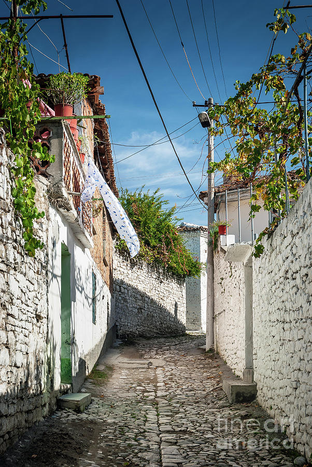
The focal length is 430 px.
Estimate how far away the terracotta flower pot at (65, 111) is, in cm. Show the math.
Opposite edges: (54, 110), (73, 110)
Physical span ~ 30.3 cm
Span in the image = 73 - 54 = 19 px
Distance = focal length * physical span / span in the image = 430 * 30.3 / 19 = 685.7 cm
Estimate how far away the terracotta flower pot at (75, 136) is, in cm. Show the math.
Opposite edges: (73, 130), (76, 144)
Physical span ~ 25.7 cm
Span in the image = sqrt((76 - 73)**2 + (144 - 130)**2) = 14 px
Distance = focal length * physical span / span in the image = 430 * 25.7 / 14 = 789.4 cm
